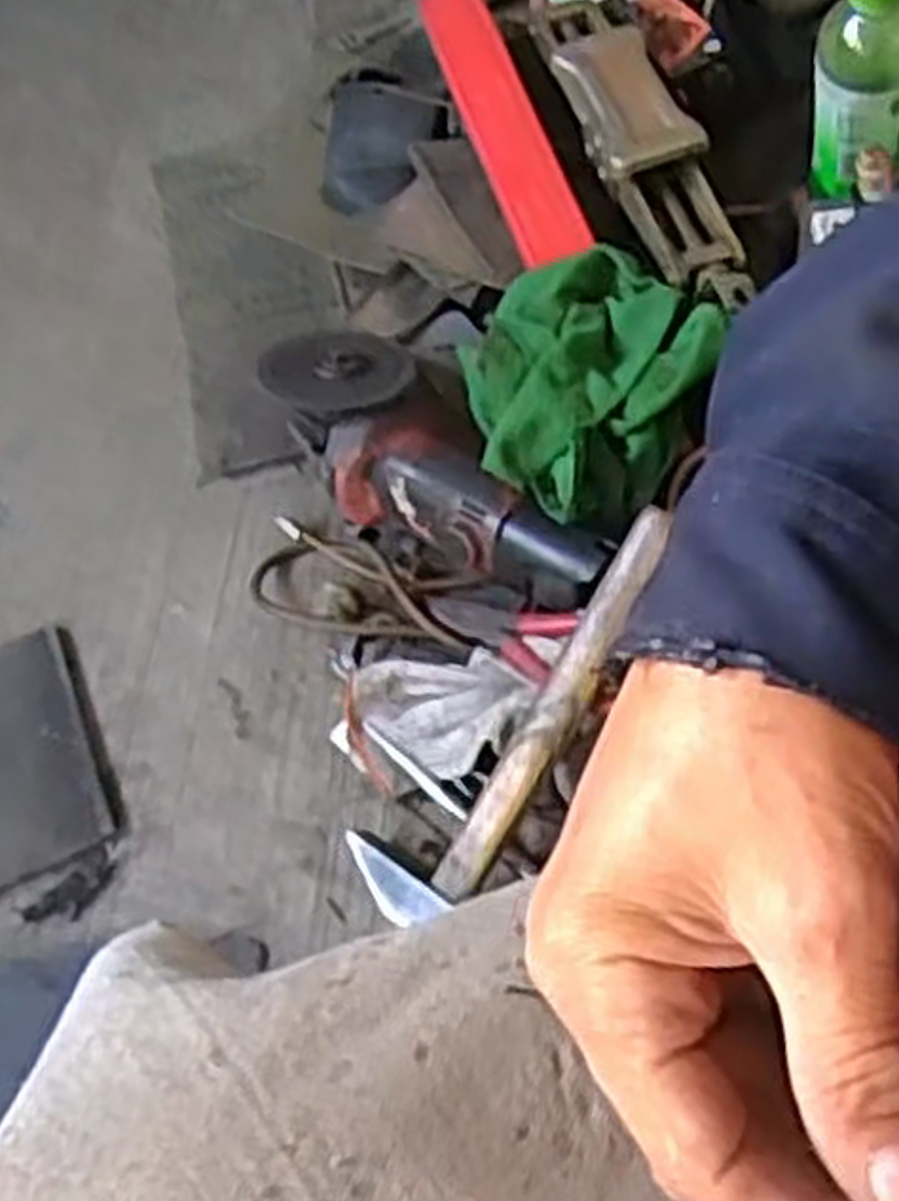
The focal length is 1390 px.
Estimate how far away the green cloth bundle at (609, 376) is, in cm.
82.3
